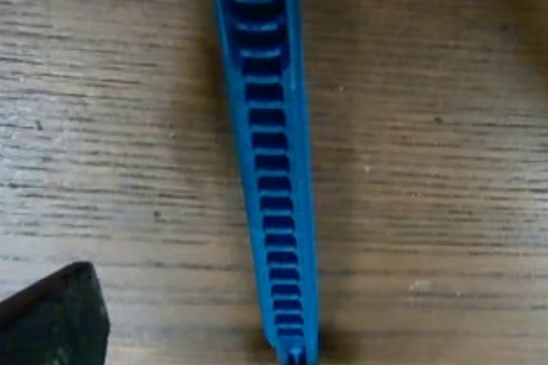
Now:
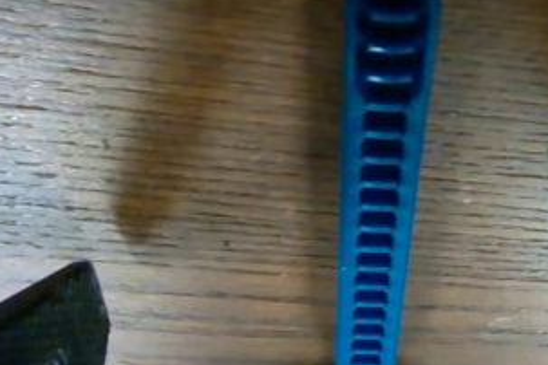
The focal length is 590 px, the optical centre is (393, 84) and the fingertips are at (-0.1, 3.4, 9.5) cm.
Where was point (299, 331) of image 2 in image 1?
[236, 298]
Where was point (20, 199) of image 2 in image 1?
out of view
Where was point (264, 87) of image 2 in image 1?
[171, 69]
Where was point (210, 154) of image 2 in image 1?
[132, 131]
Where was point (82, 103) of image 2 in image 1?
[13, 88]
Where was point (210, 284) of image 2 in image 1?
[148, 255]
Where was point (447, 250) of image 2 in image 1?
[358, 216]
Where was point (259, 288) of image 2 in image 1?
[193, 257]
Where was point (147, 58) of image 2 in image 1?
[64, 46]
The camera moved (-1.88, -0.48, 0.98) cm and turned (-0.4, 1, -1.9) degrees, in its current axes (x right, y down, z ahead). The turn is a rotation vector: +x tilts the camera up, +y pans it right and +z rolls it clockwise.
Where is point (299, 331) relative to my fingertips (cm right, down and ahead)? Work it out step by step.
Same point in image 1: (236, 298)
Lens distortion: small
With the camera's turn undone = (236, 298) rotated by (0.4, -1, 1.9) degrees = (218, 289)
Parallax in x = 218 − 299 = -81 px
Pixels from centre = 218 − 393 = -175 px
Depth = (focal length × move right − pixels from centre × move ahead) ÷ parallax = (590 × (-1.88) − (-175) × 0.98) ÷ (-81) = (-1109.2 − (-171.5)) ÷ (-81) = -937.7 ÷ (-81) = 11.6 cm
Right of the camera = (x − centre x) × depth ÷ focal length = (299 − 393) × 11.6 ÷ 590 = -1.8 cm
Down from the camera = (y − centre y) × depth ÷ focal length = (331 − 84) × 11.6 ÷ 590 = 4.9 cm
Offset = (right, down, depth) − fingertips = (-1.8, 4.9, 11.6) − (-0.1, 3.4, 9.5) = (-1.7, 1.5, 2.1) cm
Between the fingers? no
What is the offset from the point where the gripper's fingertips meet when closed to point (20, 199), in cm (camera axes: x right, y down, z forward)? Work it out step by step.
Same point in image 1: out of view, so can't triangulate
Depth by eye ≈ 9.3 cm
Right of the camera = (x − centre x) × depth ÷ focal length = (20 − 393) × 9.3 ÷ 590 = -5.9 cm
Down from the camera = (y − centre y) × depth ÷ focal length = (199 − 84) × 9.3 ÷ 590 = 1.8 cm
Offset = (right, down, depth) − fingertips = (-5.9, 1.8, 9.3) − (-0.1, 3.4, 9.5) = (-5.8, -1.6, -0.2) cm
Between the fingers? no
